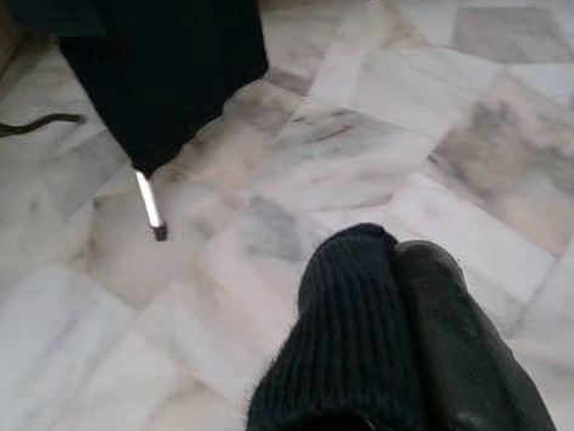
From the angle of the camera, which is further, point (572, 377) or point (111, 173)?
point (111, 173)

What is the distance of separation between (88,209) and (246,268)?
0.409 metres

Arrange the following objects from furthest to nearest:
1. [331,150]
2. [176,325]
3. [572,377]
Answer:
[331,150] > [176,325] > [572,377]

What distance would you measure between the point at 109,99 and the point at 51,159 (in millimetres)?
511

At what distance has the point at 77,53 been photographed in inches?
28.13

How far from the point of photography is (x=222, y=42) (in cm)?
94.0

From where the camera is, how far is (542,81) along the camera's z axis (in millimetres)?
1095

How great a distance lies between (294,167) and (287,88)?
283mm

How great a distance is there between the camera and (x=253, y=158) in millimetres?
1094

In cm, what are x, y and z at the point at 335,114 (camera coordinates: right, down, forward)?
(11.3, -23.5, 114.4)

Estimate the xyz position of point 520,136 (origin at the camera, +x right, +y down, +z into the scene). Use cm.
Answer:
(48.3, -16.4, 100.0)

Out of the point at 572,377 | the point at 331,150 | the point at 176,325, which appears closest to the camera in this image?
the point at 572,377

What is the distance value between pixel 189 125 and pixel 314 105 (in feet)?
1.132

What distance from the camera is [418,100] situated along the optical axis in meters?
1.122

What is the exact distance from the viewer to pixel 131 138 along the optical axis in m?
0.867

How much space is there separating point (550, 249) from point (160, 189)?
78.0 centimetres

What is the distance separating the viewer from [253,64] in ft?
3.404

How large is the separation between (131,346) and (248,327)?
21.0 centimetres

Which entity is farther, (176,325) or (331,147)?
(331,147)

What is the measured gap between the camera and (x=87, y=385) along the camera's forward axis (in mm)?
825

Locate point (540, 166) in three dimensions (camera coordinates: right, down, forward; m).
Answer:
(0.495, -0.095, 0.942)

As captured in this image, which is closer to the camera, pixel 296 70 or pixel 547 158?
pixel 547 158

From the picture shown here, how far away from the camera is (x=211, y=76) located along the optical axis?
94.6cm
